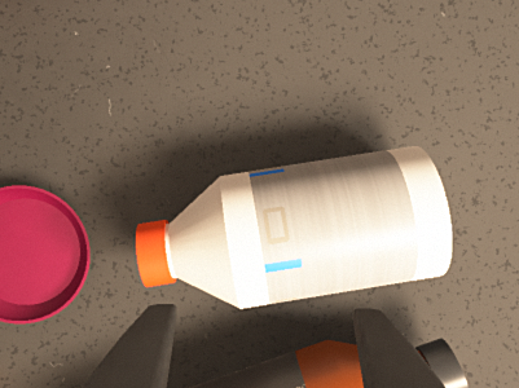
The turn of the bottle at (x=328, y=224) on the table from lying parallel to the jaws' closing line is 10 degrees.
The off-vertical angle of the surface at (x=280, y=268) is 72 degrees.
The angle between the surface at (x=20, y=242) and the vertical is 90 degrees.
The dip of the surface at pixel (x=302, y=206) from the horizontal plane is 28 degrees.
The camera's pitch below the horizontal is 85 degrees.
